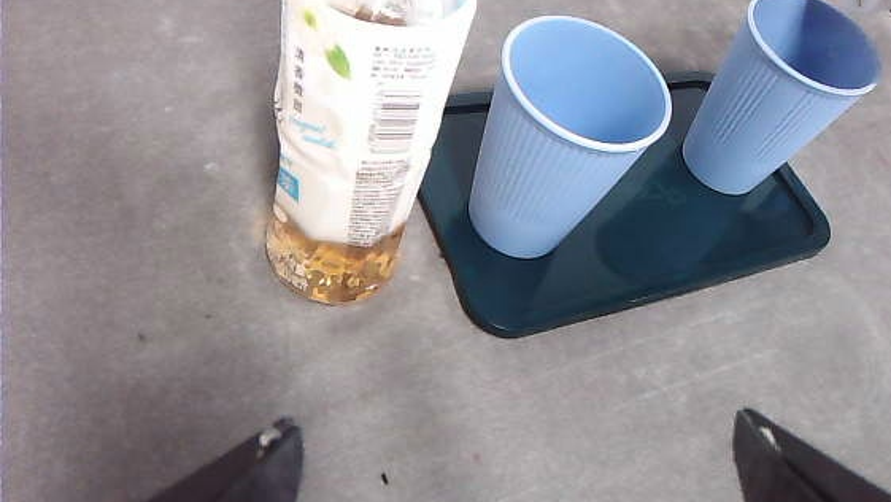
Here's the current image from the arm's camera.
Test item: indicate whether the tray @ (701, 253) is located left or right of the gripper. right
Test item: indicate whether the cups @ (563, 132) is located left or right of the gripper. right
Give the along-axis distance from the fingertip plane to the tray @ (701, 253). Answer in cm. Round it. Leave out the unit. 31
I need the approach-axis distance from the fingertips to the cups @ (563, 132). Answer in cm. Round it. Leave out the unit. 20
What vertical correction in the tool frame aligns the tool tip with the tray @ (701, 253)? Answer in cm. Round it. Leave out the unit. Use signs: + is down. 8
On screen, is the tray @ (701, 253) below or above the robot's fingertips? above
